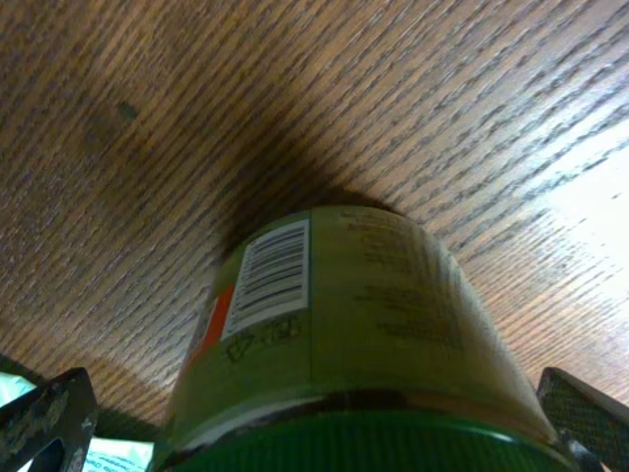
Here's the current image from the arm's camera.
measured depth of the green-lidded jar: 2 in.
